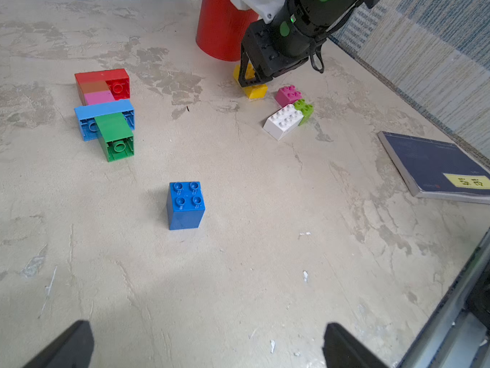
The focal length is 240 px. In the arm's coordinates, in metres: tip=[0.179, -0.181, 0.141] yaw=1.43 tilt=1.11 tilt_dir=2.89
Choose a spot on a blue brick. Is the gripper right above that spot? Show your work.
Blue brick: at (184, 202)
Spot straight below the gripper: (176, 359)
Offset right in the image ≈ -0.006 m (measured in the arm's xy plane; from this camera angle, the point appears right of the landing spot)
Offset up in the image ≈ 0.116 m
Image right, in the arm's axes = (cos(yaw), sin(yaw)) = (cos(1.43), sin(1.43)) = (0.140, 0.990)
Image up, in the arm's axes = (-sin(yaw), cos(yaw)) = (-0.990, 0.140)
Move = offset right × image right + offset up × image up = -0.006 × (0.140, 0.990) + 0.116 × (-0.990, 0.140) = (-0.116, 0.010) m
New position = tip + move = (0.179, -0.181) + (-0.116, 0.010) = (0.063, -0.171) m
Length of the move = √((-0.116)² + 0.010²) = 0.116 m
Lined up (within 0.02 m)? 0.116 ≥ 0.02, so no
